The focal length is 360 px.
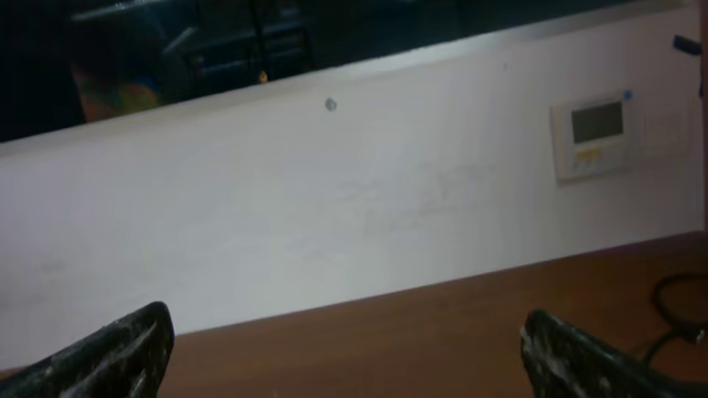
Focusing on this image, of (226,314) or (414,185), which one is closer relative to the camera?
(414,185)

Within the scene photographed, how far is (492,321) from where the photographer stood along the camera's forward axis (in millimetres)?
495

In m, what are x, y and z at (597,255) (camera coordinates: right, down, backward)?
(0.421, 0.100, -0.607)

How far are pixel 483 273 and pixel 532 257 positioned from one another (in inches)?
3.48

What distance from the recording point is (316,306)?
0.633 metres

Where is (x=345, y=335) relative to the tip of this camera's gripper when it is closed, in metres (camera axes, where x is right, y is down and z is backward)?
(-0.008, 0.171, -0.440)

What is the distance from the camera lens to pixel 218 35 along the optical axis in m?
0.614

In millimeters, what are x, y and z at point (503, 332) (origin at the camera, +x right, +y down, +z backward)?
(200, 176, -467)

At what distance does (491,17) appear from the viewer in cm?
60.6

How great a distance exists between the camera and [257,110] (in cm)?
56.2

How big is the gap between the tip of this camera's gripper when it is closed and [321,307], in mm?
564

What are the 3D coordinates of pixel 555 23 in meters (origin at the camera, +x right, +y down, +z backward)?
(0.317, -0.270, -0.551)

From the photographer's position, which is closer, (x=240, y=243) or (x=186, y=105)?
(x=186, y=105)

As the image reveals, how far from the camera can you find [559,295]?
20.37 inches

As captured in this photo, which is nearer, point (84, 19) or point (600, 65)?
point (600, 65)

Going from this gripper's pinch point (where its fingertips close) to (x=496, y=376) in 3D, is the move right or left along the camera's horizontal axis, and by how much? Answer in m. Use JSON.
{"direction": "right", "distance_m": 0.162}

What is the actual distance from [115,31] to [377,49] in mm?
454

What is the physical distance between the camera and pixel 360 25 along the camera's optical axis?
0.608m

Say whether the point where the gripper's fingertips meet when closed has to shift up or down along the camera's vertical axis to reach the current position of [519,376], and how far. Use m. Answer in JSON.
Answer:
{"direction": "down", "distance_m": 0.161}

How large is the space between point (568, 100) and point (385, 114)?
0.949 ft

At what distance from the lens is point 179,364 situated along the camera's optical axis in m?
0.551

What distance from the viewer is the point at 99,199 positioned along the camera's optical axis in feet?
1.931

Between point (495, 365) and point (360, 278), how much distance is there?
265mm

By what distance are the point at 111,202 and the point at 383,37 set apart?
534 mm

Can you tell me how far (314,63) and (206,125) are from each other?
211 millimetres
